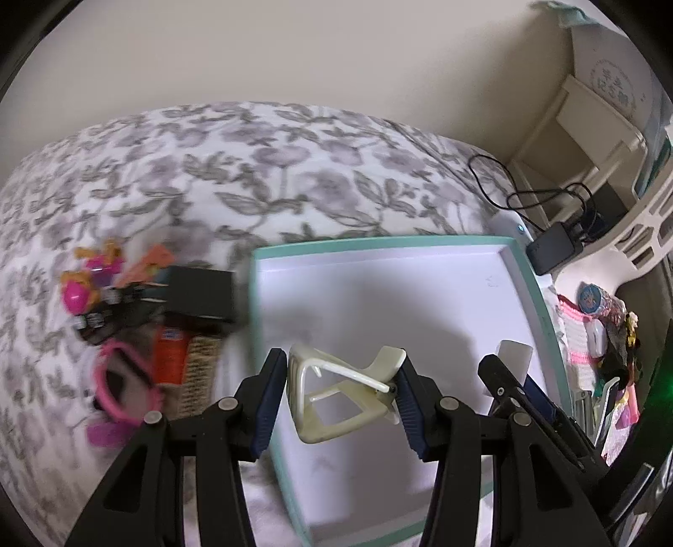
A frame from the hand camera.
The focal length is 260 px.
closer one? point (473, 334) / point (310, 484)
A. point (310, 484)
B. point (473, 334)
A
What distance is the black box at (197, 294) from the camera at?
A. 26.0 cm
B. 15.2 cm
B
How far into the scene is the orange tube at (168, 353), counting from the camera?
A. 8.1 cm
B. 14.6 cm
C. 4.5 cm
B
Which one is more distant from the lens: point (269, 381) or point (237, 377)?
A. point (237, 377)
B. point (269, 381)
A
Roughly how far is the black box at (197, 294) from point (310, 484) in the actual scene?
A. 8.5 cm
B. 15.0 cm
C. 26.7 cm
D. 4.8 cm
B
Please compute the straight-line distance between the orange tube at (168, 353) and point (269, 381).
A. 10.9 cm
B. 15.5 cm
A
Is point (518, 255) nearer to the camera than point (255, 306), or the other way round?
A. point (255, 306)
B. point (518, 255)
A
